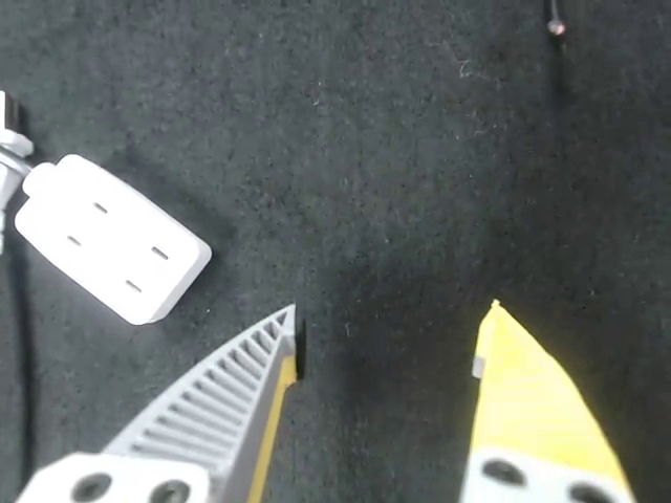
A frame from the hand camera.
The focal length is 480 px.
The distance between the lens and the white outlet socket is 13.9cm.
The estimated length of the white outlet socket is 6.0cm.
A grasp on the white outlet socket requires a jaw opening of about 3.1cm.
